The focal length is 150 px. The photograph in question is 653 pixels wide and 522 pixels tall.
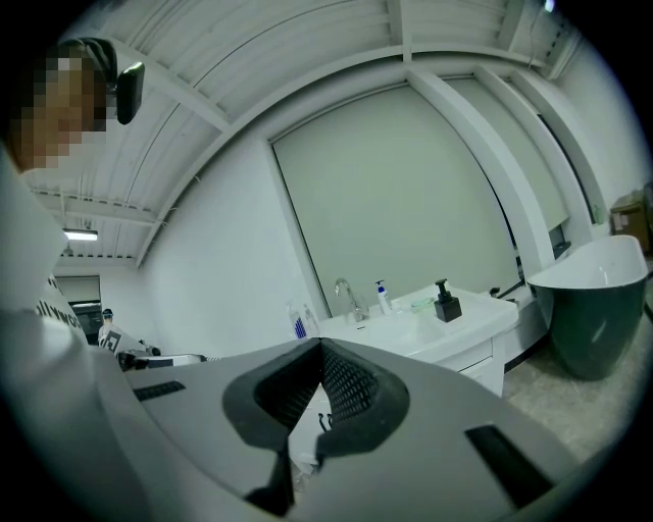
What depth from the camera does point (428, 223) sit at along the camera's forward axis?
0.91 meters

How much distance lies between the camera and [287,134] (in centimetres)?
123.8

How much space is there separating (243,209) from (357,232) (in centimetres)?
92.5

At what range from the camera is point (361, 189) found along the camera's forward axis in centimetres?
103.6

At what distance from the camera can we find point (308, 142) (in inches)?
45.99

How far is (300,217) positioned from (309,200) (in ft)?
0.51

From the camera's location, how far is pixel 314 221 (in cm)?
113.3

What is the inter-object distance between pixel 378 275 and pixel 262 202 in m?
0.99

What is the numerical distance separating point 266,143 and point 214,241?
105.2cm

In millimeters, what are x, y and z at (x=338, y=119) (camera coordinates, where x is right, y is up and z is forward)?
(119, 1295, 1096)

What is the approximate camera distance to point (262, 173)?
3.595ft

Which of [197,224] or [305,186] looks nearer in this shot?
[305,186]

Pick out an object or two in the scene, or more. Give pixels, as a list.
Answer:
- vanity (464, 342)

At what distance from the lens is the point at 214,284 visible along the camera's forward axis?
1.22 metres

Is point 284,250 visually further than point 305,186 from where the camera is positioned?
No

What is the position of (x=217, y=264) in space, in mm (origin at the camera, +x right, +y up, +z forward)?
(-951, -17, 1208)

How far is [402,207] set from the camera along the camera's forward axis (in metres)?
0.96

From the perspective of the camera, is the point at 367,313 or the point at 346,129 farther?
the point at 346,129
